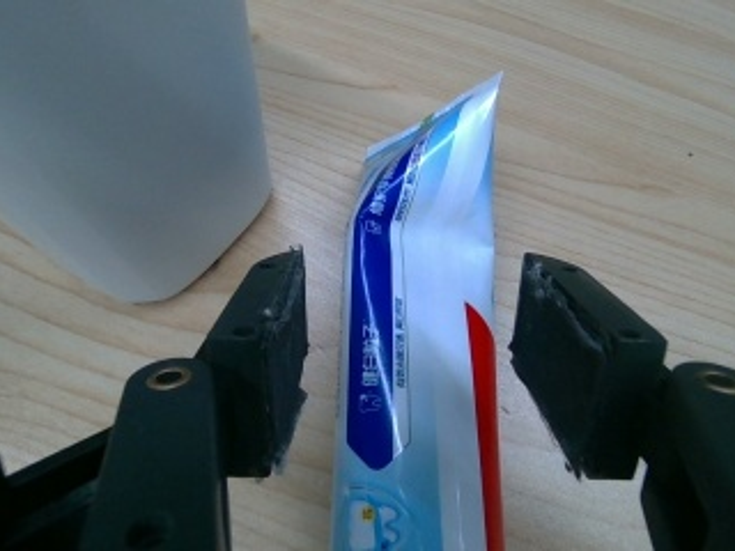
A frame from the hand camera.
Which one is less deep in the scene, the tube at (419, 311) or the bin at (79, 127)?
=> The bin.
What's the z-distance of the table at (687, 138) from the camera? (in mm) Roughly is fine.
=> 201 mm.
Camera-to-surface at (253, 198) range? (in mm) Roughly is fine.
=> 163 mm.
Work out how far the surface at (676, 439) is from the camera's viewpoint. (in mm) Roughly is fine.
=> 67 mm.
